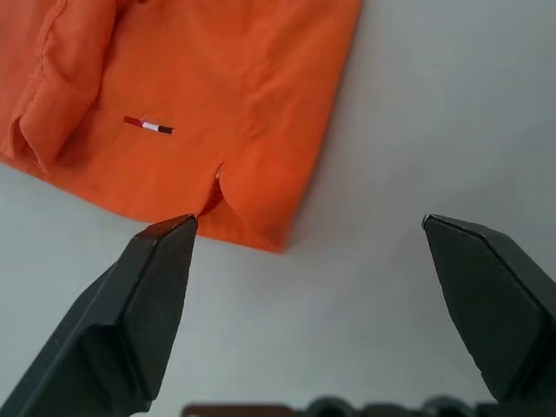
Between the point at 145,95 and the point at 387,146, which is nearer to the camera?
the point at 387,146

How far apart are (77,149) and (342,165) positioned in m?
0.148

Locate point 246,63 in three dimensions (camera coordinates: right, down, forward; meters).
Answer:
(-0.012, -0.059, 0.138)

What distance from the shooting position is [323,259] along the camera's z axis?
0.445ft

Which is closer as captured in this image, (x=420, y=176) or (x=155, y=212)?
(x=420, y=176)

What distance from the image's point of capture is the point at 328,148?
0.135 m

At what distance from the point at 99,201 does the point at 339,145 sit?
0.130m

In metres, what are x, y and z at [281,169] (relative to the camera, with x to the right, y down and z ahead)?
(0.002, -0.015, 0.130)

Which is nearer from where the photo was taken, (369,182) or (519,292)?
(519,292)

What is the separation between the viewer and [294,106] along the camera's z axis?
13.0cm

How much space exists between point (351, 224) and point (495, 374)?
0.229ft

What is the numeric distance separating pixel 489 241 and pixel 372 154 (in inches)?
2.45

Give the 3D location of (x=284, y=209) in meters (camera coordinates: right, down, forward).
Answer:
(0.003, 0.000, 0.130)

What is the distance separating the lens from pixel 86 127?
18.6 cm

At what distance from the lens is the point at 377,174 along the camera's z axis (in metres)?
0.128

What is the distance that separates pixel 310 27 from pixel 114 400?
130mm

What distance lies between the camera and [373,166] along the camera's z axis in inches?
5.05

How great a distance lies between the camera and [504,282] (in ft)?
0.223

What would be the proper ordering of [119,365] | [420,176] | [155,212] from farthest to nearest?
[155,212] → [420,176] → [119,365]

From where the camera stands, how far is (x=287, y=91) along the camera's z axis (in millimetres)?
130

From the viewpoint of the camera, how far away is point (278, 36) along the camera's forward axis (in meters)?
0.133

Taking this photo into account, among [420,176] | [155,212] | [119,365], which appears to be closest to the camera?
[119,365]

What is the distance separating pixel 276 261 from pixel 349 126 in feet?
0.203
